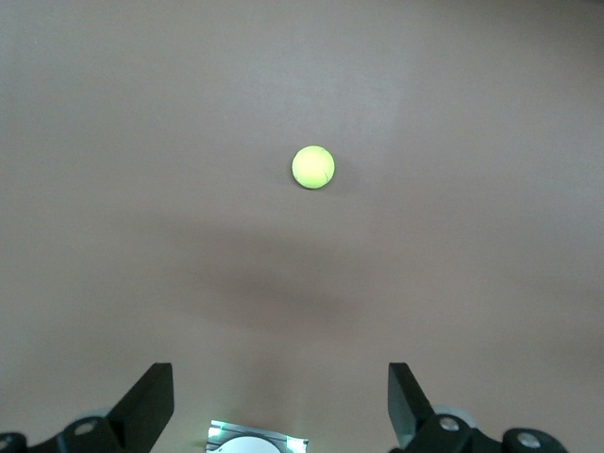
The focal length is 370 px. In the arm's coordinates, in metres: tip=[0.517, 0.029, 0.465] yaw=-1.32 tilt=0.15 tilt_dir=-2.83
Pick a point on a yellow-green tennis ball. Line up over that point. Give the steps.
Yellow-green tennis ball: pixel (313, 165)
Going straight down, the gripper lands at: (296, 201)
Offset right in the image: about 0.029 m
Offset up in the image: about 0.063 m
Image right, in the arm's axes = (cos(yaw), sin(yaw)) = (cos(-1.32), sin(-1.32)) = (0.248, -0.969)
Image up, in the arm's axes = (-sin(yaw), cos(yaw)) = (0.969, 0.248)
Move = offset right * image right + offset up * image up = 0.029 * (0.248, -0.969) + 0.063 * (0.969, 0.248) = (0.068, -0.012) m
New position = tip + move = (0.517, 0.029) + (0.068, -0.012) = (0.585, 0.017) m
Distance to move = sqrt(0.068^2 + (-0.012)^2) = 0.069 m
Lined up before the move (within 0.02 m)? 0.069 >= 0.02, so no
